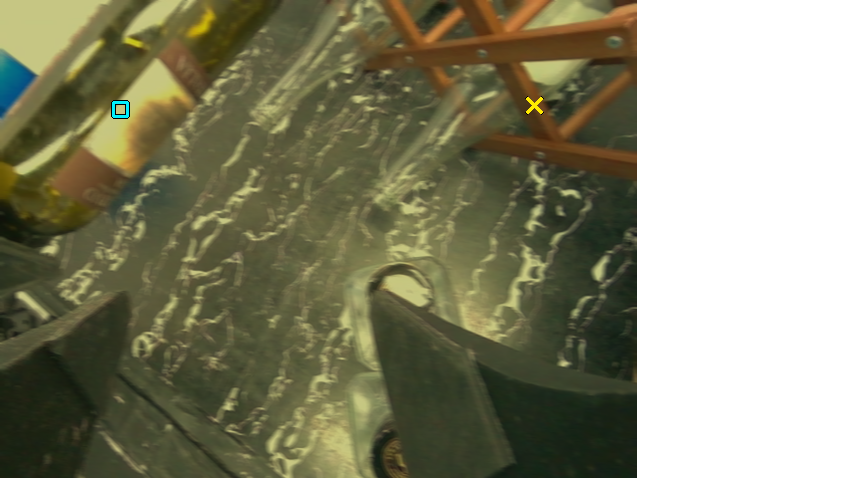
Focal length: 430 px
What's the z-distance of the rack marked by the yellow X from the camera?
Around 338 millimetres.
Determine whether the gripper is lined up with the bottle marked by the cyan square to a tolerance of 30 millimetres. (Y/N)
N.
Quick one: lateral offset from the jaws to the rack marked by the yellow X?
Right by 226 millimetres.
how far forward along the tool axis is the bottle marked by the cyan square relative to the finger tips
Around 115 millimetres.
